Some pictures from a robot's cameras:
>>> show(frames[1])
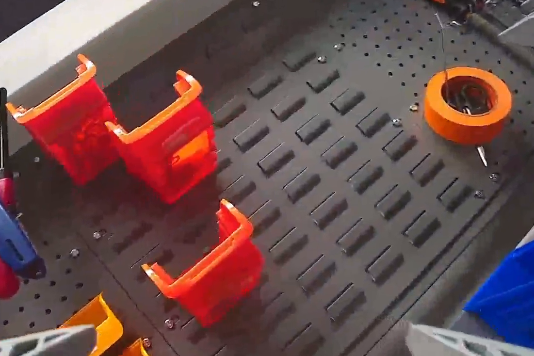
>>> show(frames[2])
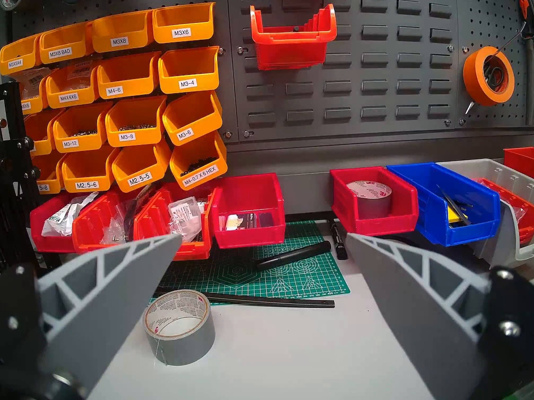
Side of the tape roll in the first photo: right.
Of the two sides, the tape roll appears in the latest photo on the left.
